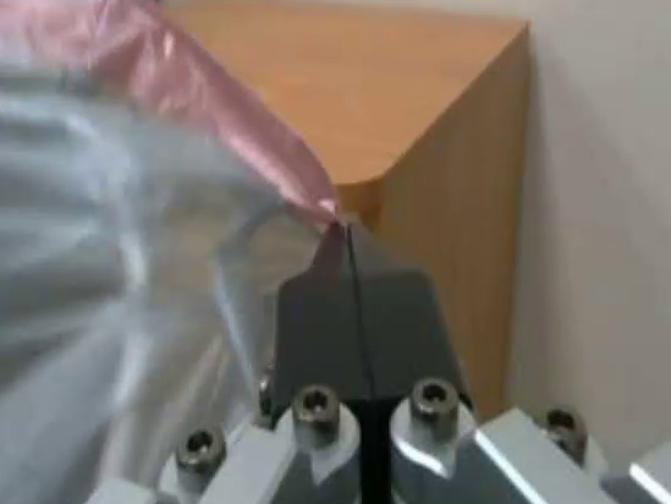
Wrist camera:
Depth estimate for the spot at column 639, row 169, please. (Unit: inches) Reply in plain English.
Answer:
The estimated depth of the spot at column 639, row 169 from the camera is 21.7 in.
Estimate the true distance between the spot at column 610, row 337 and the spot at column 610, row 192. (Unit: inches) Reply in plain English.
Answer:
A straight line from the spot at column 610, row 337 to the spot at column 610, row 192 would be 4.6 in long.
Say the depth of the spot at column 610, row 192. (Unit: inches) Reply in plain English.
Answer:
Measured from the camera, the spot at column 610, row 192 is 22.5 in away.
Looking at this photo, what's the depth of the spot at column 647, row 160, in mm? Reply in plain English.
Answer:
Measured from the camera, the spot at column 647, row 160 is 545 mm away.
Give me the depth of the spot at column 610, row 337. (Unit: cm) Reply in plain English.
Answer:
The spot at column 610, row 337 sits 61.6 cm from the camera.
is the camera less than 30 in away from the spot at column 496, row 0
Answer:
yep
